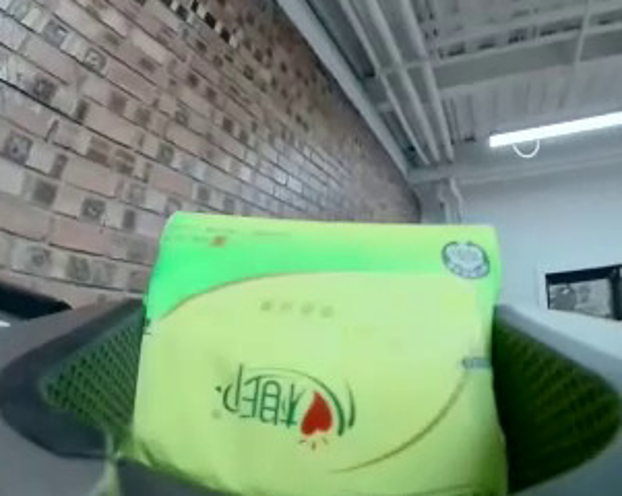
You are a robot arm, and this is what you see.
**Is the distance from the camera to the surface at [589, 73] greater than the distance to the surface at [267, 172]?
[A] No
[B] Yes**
B

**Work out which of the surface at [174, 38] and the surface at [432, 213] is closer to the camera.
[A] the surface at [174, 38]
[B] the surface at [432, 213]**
A

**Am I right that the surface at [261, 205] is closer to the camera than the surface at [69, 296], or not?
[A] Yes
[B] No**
B

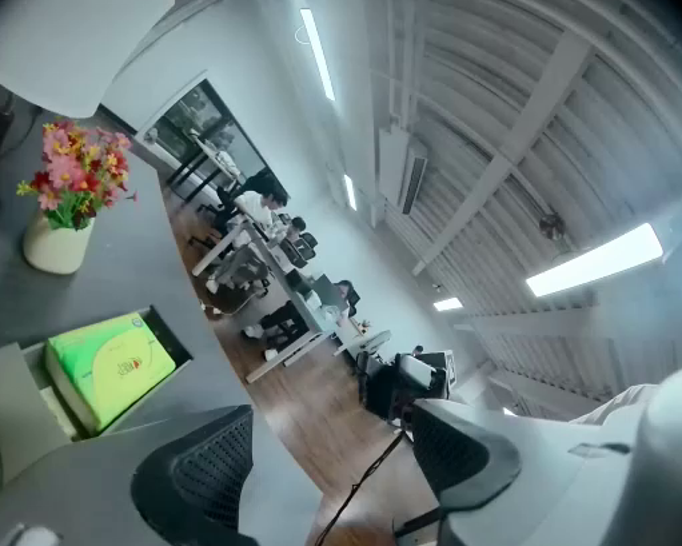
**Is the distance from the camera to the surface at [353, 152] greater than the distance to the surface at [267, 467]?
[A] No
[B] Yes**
B

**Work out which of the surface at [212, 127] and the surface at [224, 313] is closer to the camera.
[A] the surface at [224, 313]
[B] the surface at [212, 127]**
A

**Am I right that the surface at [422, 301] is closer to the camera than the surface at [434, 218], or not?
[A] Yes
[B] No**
B

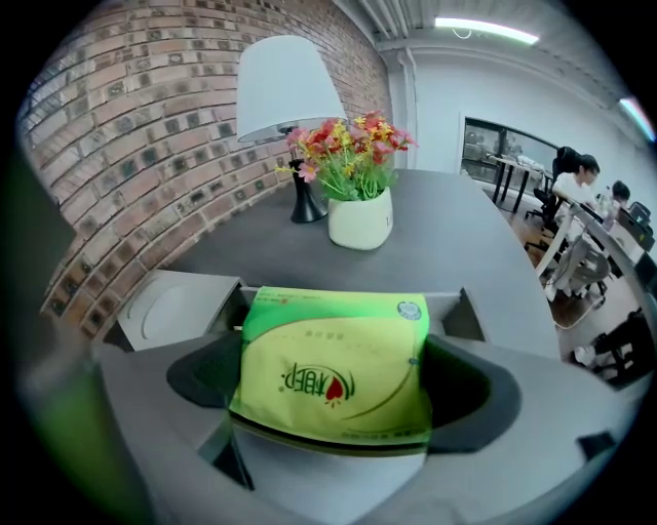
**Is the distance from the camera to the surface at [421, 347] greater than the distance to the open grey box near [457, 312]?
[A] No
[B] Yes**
A

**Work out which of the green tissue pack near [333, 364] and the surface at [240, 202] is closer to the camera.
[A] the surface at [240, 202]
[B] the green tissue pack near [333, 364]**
B

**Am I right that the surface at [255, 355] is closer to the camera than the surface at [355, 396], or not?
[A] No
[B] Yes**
A

